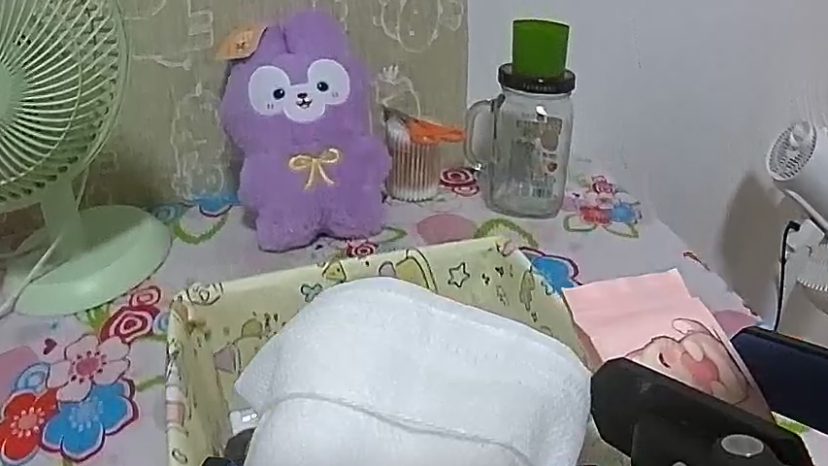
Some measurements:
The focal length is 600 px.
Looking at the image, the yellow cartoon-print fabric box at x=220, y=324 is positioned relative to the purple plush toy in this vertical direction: down.
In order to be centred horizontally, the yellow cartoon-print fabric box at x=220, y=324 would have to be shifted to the right.
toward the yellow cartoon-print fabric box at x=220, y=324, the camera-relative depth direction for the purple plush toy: closer
